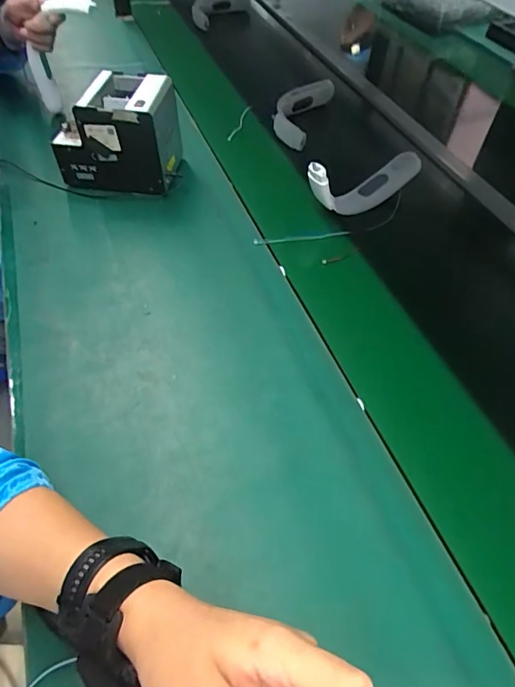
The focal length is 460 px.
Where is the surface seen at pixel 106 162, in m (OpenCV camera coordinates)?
(-0.250, -0.301, 0.761)

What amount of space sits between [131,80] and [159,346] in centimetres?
48.6

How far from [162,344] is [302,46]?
116.1 centimetres

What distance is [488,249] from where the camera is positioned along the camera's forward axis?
1.15m

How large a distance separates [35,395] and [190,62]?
1.19m

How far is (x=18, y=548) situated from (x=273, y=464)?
0.855 ft

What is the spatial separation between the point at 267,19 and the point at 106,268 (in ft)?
3.83

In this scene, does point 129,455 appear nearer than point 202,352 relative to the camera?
Yes

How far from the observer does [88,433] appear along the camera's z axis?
527 millimetres

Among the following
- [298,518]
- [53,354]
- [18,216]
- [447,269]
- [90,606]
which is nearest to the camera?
[90,606]

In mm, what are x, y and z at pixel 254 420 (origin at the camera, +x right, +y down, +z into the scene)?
(-3, 92, 545)

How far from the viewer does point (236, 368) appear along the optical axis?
0.58m

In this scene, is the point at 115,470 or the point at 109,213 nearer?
the point at 115,470

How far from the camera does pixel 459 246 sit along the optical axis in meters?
1.18

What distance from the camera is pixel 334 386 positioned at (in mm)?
569

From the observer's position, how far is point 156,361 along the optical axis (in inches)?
23.11

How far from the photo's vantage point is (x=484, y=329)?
1272 millimetres

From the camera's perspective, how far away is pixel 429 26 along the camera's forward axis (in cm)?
140.6

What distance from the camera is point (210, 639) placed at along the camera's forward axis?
0.807ft

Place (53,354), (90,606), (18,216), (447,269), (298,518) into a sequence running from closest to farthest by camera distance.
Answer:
(90,606), (298,518), (53,354), (18,216), (447,269)

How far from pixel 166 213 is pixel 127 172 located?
8.9cm

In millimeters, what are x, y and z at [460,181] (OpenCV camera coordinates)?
(408, -324, 920)

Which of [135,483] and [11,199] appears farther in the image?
[11,199]
